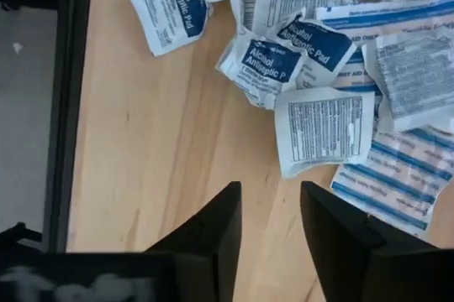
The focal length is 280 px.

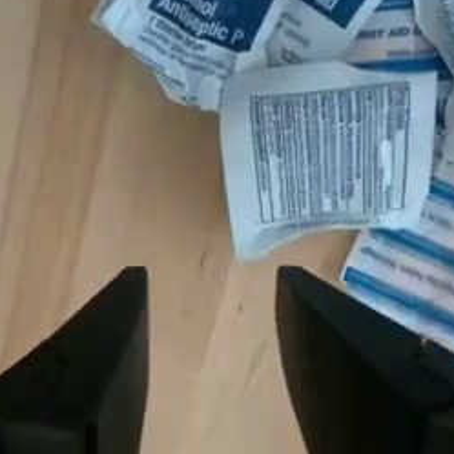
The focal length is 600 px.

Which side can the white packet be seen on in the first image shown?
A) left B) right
B
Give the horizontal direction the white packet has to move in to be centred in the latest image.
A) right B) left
B
